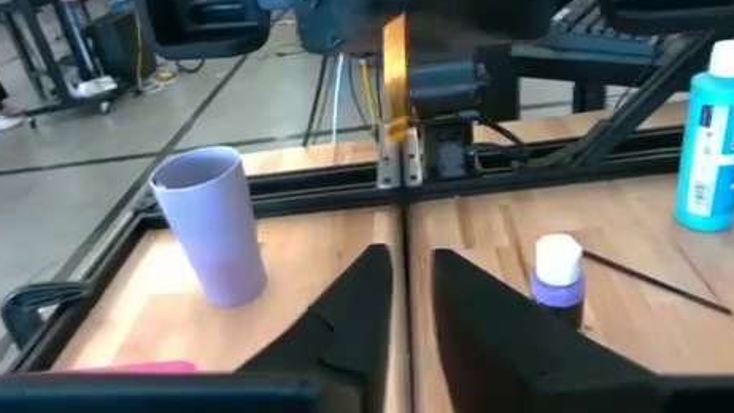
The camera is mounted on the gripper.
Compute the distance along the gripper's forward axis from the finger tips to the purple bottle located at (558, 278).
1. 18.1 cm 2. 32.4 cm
1.
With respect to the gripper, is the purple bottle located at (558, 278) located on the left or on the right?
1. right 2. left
1.
